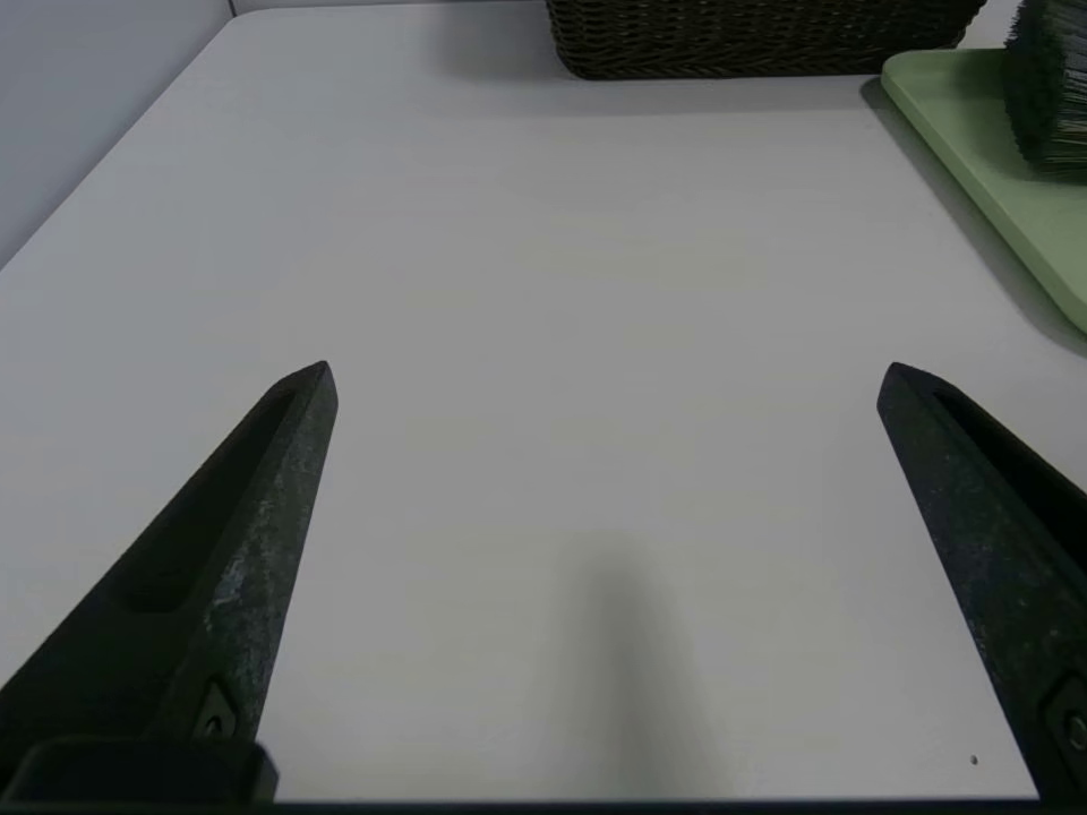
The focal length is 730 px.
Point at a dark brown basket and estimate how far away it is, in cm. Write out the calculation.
Pixel: (623, 37)
Endpoints: (555, 39), (959, 39)
Size in the image = 959 − 555 = 404 px
True size ≈ 23.0 cm
Depth = focal length × true size ÷ size in the image = 730 × 23.0 ÷ 404 = 41.6 cm
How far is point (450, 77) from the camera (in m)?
0.444
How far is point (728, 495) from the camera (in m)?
0.223
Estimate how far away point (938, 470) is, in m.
0.103
